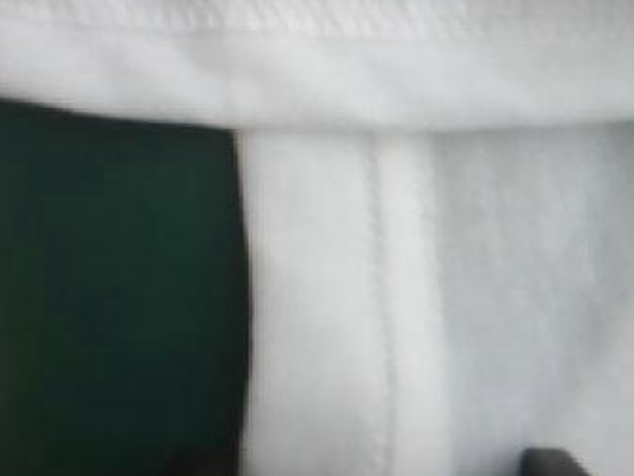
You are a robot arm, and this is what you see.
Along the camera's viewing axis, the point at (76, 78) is 10.7 centimeters out.
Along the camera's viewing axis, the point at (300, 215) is 11.2 centimeters out.
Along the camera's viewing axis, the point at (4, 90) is 10.9 centimeters out.
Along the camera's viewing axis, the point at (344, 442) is 10.7 centimeters out.
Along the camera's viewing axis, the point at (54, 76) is 10.7 centimeters out.
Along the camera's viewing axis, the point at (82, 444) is 11.4 centimeters out.
